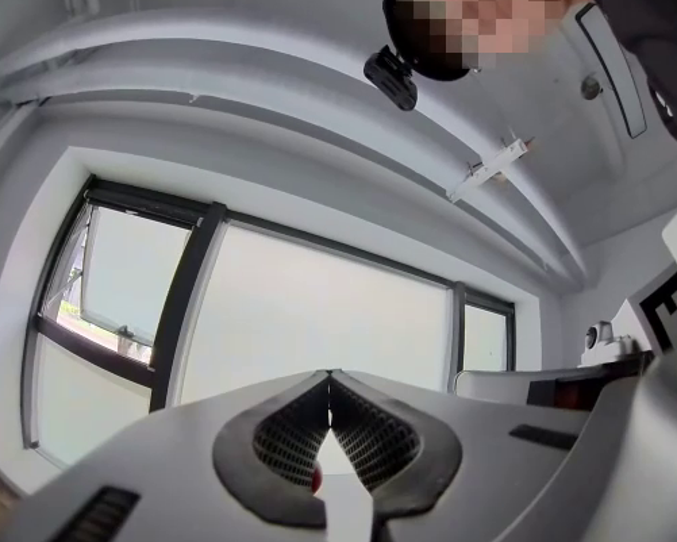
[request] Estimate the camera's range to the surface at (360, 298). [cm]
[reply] Roughly 116.2 cm
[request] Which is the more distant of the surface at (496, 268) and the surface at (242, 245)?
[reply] The surface at (496, 268)
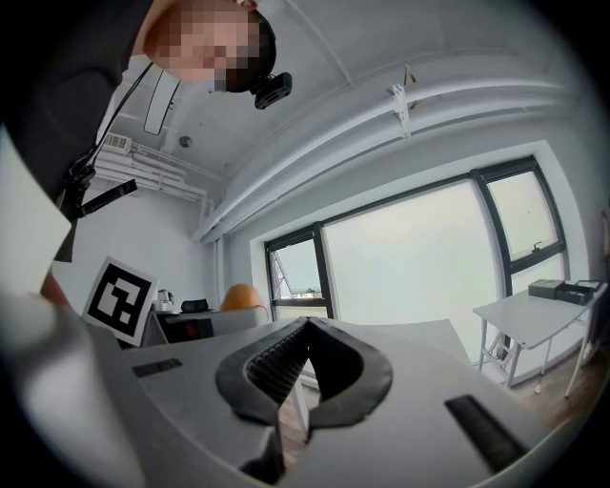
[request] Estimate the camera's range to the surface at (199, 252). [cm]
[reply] Roughly 206.9 cm
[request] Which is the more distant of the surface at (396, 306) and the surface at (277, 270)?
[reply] The surface at (277, 270)
